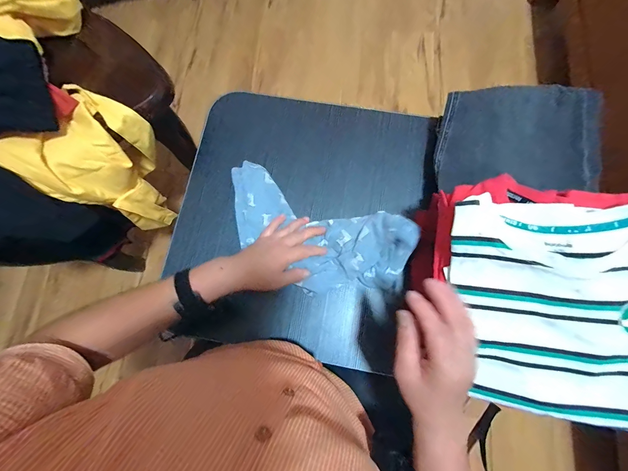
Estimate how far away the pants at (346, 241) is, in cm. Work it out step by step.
Edges: (231, 182), (416, 248)
Real size: about 33.0 cm
Size in pixels = sqrt((416 - 231)^2 + (248 - 182)^2) = 196 px
Focal length: about 270 px
Depth = focal length * real size / size in pixels = 270 * 33.0 / 196 = 45.5 cm
